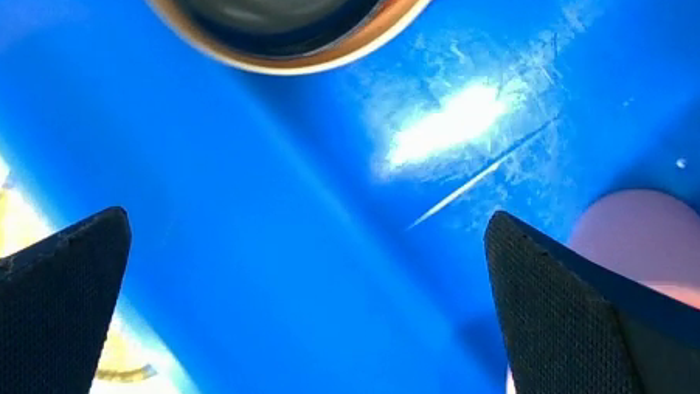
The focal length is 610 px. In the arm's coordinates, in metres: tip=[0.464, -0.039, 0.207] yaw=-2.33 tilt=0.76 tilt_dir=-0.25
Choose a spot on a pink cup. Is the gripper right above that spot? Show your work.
Pink cup: at (641, 235)
Going straight down, the gripper lands at: (471, 109)
Offset right in the image: about 0.081 m
Offset up in the image: about -0.031 m
Image right, in the arm's axes = (cos(yaw), sin(yaw)) = (cos(-2.33), sin(-2.33)) = (-0.688, -0.725)
Image up, in the arm's axes = (-sin(yaw), cos(yaw)) = (0.725, -0.688)
Move = offset right * image right + offset up * image up = 0.081 * (-0.688, -0.725) + (-0.031) * (0.725, -0.688) = (-0.078, -0.037) m
Goal = tip + move = (0.464, -0.039) + (-0.078, -0.037) = (0.386, -0.076) m
Distance to move = sqrt((-0.078)^2 + (-0.037)^2) = 0.086 m
Lined up (within 0.02 m)? 0.086 >= 0.02, so no
